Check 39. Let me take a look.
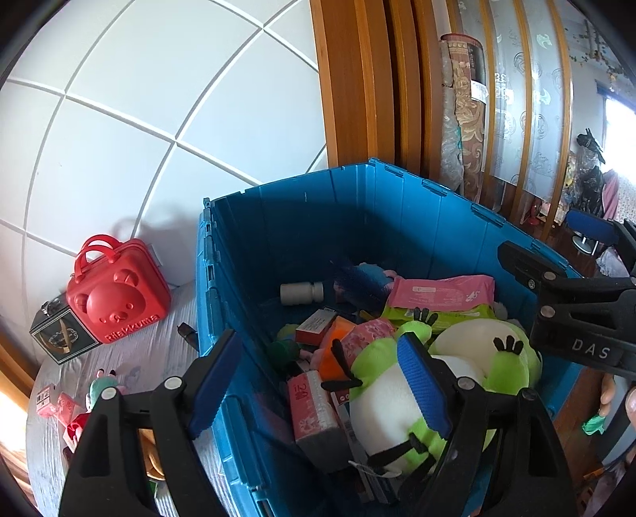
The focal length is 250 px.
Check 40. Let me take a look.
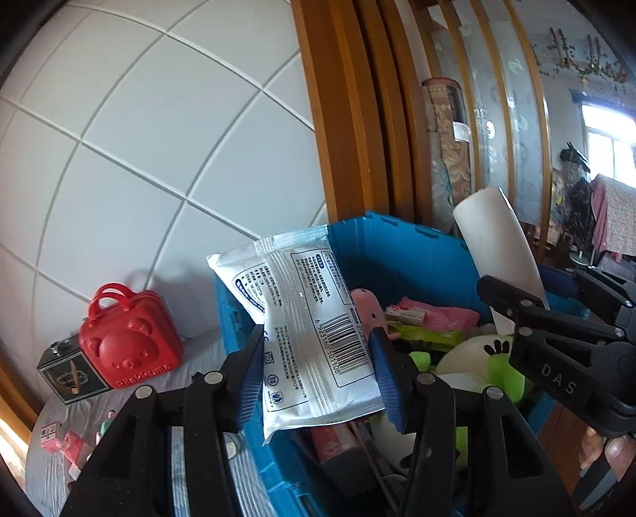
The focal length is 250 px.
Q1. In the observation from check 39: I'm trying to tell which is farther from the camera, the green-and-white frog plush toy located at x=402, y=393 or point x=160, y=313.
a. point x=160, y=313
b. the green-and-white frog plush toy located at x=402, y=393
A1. a.

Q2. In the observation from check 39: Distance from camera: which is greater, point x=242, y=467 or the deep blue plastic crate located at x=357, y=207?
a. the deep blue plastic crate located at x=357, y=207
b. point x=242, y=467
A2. a.

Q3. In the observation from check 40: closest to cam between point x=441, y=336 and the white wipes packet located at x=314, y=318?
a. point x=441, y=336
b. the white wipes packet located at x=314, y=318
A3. b.

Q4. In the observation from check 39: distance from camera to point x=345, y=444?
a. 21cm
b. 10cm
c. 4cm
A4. a.

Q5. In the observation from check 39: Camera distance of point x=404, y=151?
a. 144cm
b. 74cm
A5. b.

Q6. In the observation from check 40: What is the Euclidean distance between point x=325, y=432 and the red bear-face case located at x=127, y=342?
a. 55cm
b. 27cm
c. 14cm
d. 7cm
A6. a.

